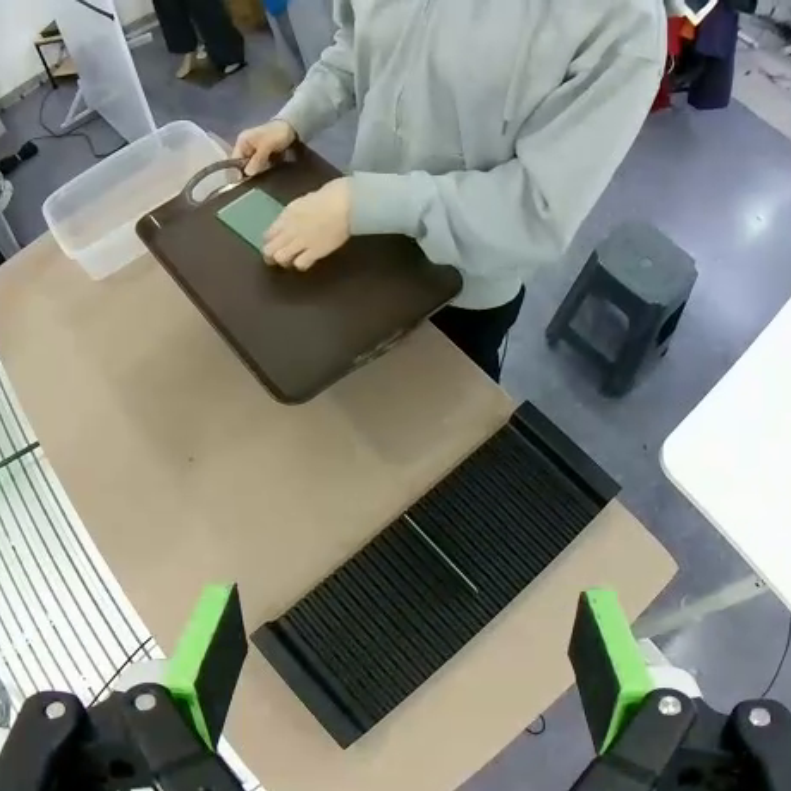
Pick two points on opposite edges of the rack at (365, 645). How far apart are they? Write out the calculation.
Actual size ~ 17.5 cm
Opposite edges: (396, 520), (485, 624)
Apparent size = sqrt((485 - 396)**2 + (624 - 520)**2) = 137 px
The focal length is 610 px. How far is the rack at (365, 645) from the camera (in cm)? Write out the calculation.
Depth = focal length * actual size / apparent size = 610 * 17.5 / 137 = 77.9 cm
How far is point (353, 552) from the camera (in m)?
0.789
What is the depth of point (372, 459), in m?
0.843
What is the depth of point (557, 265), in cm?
210.8
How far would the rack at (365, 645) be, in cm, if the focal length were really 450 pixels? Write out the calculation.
Depth = focal length * actual size / apparent size = 450 * 17.5 / 137 = 57.5 cm
